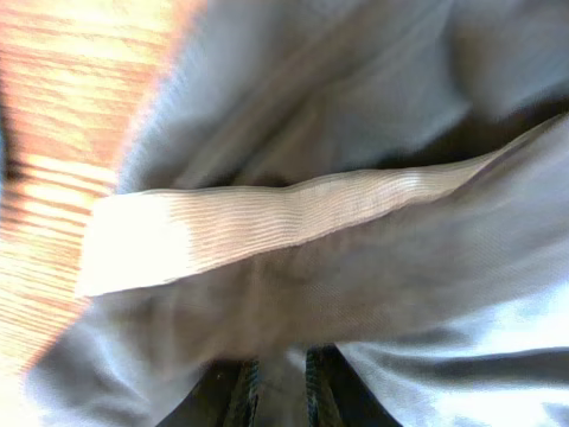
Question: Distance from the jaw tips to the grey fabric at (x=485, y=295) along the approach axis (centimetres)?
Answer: about 4 cm

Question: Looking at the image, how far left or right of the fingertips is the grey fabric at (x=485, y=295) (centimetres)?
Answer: right by 8 cm

